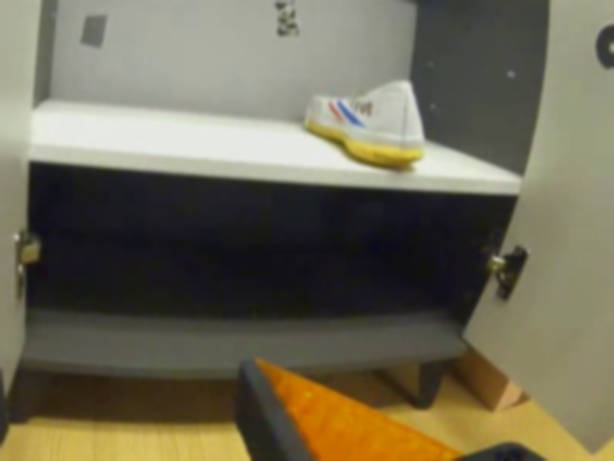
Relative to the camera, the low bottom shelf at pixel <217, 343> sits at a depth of 0.436 m.
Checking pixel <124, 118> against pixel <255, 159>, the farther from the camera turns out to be pixel <124, 118>.
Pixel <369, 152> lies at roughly 0.420 m from the camera.
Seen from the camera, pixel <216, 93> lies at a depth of 0.597 m.
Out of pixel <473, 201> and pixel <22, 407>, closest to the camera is pixel <22, 407>.
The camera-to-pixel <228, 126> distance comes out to 0.515 m.
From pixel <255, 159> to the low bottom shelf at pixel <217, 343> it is 0.190 m.
